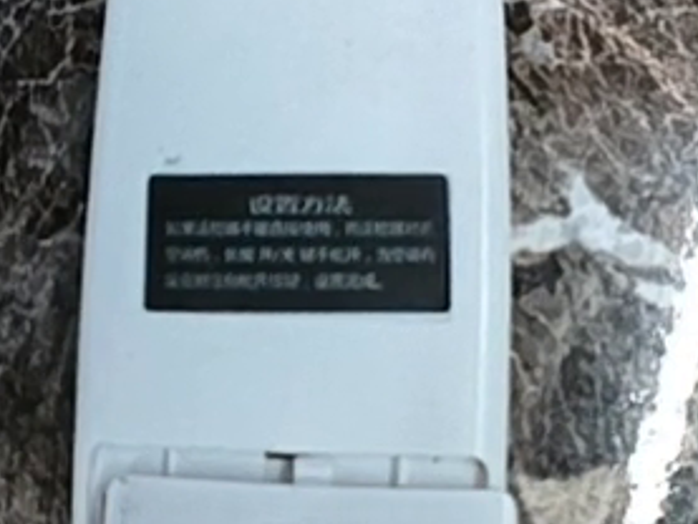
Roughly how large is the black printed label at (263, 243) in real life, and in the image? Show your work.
Physical span ≈ 3.6 cm
Opposite edges: (149, 243), (447, 243)
Span in the image = 447 - 149 = 298 px
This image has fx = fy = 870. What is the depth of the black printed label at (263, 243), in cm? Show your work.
Depth = focal length × physical span / span in the image = 870 × 3.6 / 298 = 10.5 cm
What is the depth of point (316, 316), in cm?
10.2
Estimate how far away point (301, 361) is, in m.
0.102
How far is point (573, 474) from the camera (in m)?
0.115
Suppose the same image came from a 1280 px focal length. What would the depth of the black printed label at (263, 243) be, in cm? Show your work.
Depth = focal length × physical span / span in the image = 1280 × 3.6 / 298 = 15.5 cm
